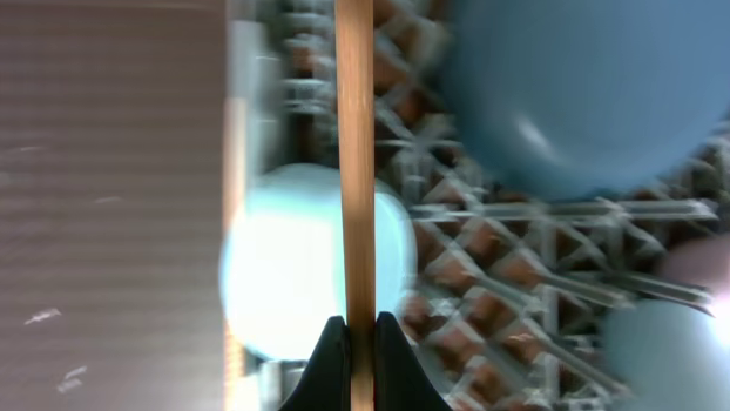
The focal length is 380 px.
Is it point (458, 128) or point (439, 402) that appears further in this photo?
point (458, 128)

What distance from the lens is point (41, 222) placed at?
0.286 metres

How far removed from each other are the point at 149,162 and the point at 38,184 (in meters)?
0.085

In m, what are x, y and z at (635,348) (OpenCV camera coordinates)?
(0.173, 0.091, 0.242)

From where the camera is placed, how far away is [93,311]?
287 mm

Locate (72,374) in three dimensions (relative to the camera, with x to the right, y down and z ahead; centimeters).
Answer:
(-22.2, 12.8, 28.5)

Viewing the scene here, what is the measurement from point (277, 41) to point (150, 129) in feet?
0.400

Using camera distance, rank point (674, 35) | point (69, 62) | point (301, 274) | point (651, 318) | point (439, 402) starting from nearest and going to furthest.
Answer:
point (439, 402)
point (301, 274)
point (674, 35)
point (651, 318)
point (69, 62)

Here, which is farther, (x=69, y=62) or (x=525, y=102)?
(x=69, y=62)

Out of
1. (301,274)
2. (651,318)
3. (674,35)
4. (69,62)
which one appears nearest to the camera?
(301,274)

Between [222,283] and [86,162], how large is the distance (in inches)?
5.48

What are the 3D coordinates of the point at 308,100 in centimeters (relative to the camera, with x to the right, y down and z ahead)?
(-4.3, -8.0, 29.0)

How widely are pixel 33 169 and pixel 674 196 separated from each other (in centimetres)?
50.2

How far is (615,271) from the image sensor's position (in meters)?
0.298

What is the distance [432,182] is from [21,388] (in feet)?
1.134

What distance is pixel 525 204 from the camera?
297 millimetres

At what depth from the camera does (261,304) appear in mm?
185

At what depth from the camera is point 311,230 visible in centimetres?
18.6

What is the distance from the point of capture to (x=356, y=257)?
8.7 cm

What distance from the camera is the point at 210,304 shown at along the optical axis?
29.2 centimetres

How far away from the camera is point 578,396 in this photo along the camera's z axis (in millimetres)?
295

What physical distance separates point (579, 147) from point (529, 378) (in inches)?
7.21
